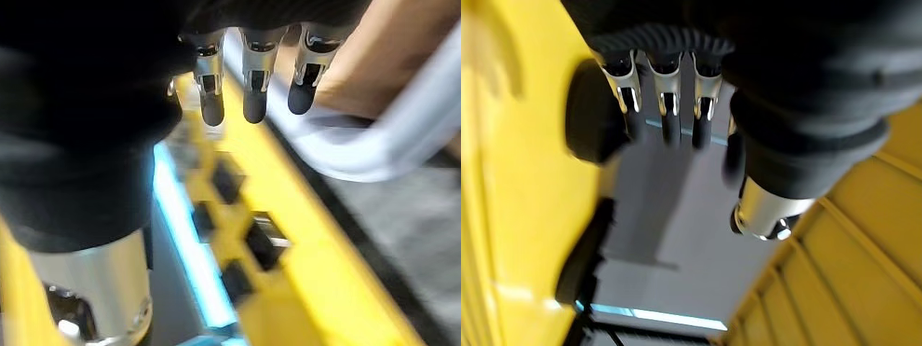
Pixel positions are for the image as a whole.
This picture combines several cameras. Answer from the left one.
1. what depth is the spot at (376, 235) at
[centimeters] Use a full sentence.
In this image, the depth of the spot at (376, 235) is roughly 65.0 cm.
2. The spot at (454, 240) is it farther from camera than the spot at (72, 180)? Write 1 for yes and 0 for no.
1
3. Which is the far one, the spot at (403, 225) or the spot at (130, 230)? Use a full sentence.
Comparing the spot at (130, 230) and the spot at (403, 225), the more distant object is the spot at (403, 225).
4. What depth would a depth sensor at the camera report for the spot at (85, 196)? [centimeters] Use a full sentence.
The distance between the lens and the spot at (85, 196) is 6.6 cm.
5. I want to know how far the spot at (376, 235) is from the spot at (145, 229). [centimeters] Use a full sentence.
The 3D distance between the spot at (376, 235) and the spot at (145, 229) comes to 68.2 cm.
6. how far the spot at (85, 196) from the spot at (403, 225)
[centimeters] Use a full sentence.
The direct distance between the spot at (85, 196) and the spot at (403, 225) works out to 67.8 cm.
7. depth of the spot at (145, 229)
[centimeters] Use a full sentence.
Along the camera's viewing axis, the spot at (145, 229) is 8.7 cm out.
